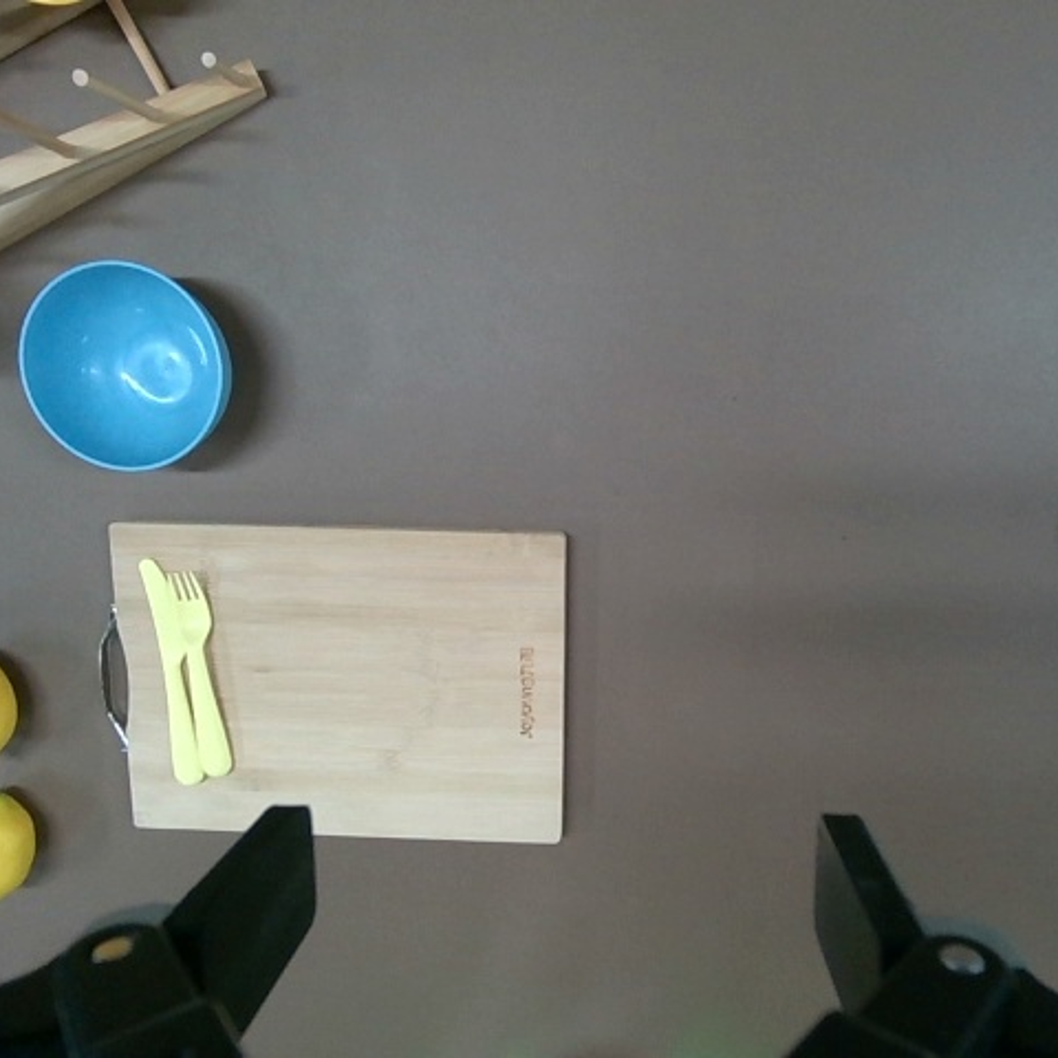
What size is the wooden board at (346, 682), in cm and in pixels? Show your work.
Physical span ≈ 32.3 cm
Edge pixels: (129, 677), (563, 688)
Span in pixels = sqrt((563 - 129)^2 + (688 - 677)^2) = 434 px
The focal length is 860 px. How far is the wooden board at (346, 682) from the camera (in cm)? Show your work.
Depth = focal length * physical span / span in pixels = 860 * 32.3 / 434 = 64.0 cm
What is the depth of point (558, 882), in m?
0.666
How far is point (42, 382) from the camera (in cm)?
55.7
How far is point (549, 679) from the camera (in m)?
0.627
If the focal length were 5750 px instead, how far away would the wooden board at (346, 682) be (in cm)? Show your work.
Depth = focal length * physical span / span in pixels = 5750 * 32.3 / 434 = 427.9 cm
